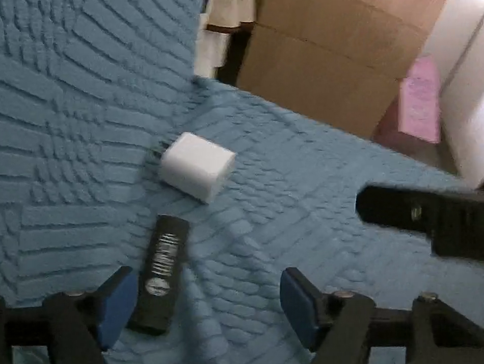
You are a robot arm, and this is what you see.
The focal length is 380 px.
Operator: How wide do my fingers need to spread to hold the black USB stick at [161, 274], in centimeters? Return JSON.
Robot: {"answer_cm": 2.5}
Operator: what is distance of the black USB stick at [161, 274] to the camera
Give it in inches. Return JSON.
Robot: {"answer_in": 9.1}
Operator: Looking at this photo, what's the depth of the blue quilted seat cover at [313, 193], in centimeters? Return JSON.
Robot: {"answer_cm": 32.0}
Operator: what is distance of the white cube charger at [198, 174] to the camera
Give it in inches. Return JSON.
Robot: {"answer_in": 10.8}
